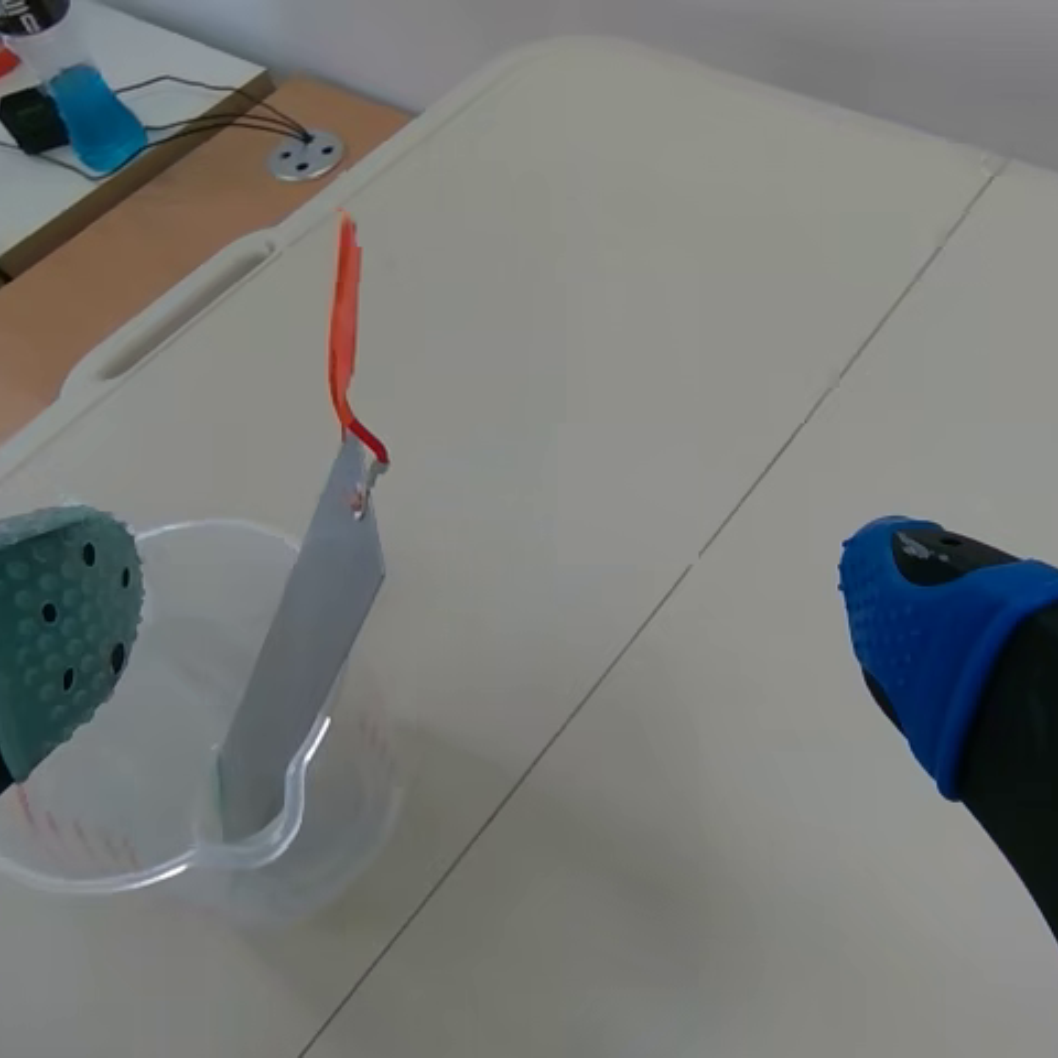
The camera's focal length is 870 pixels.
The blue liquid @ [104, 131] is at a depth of 835 millimeters.
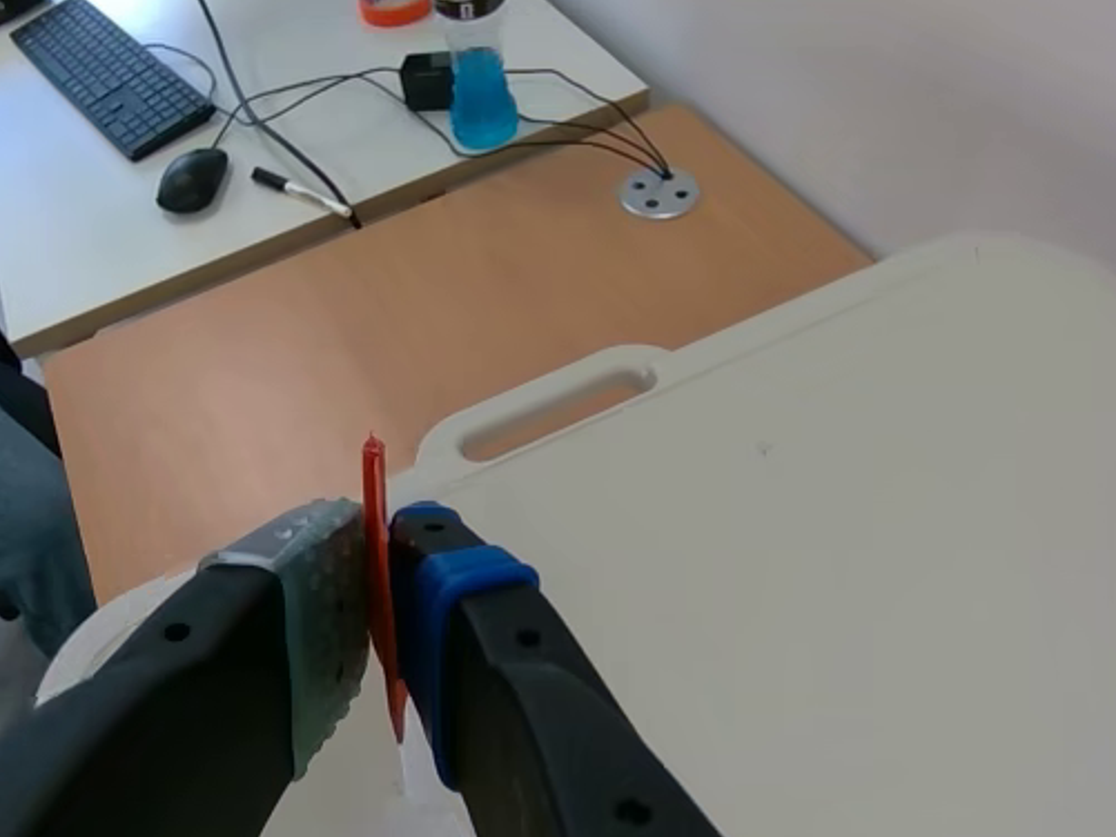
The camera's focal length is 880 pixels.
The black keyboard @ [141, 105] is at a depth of 1019 millimeters.
